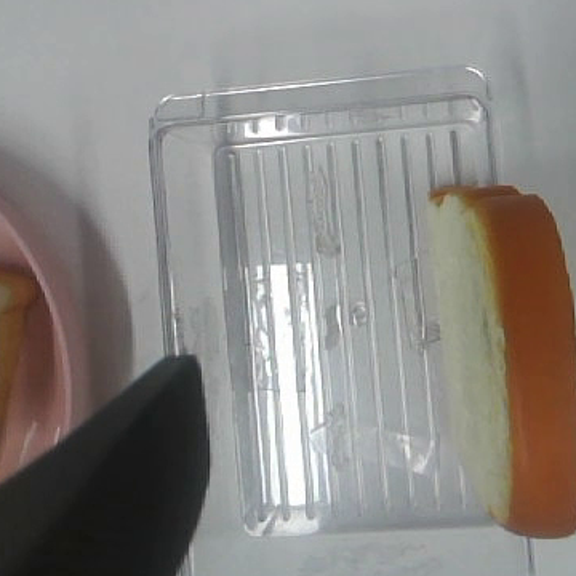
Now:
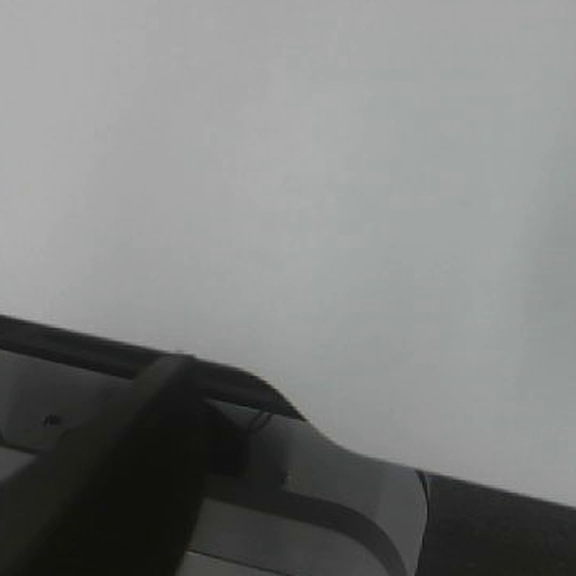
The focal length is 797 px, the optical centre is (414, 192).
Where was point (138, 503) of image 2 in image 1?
on the gripper
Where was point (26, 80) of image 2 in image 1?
out of view
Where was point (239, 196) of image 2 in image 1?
out of view
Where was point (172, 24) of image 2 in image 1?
out of view
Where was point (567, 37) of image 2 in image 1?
out of view
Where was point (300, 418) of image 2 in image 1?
out of view
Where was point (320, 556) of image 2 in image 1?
out of view
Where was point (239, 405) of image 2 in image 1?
out of view
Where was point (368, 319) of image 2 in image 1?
out of view
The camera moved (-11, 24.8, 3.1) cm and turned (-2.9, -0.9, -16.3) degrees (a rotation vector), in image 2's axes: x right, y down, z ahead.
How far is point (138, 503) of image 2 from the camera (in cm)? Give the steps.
In image 1: it moves with the camera, so can't triangulate
Estimated depth ~ 9.5 cm
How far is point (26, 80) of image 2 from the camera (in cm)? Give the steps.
In image 1: out of view, so can't triangulate
Estimated depth ~ 35.3 cm
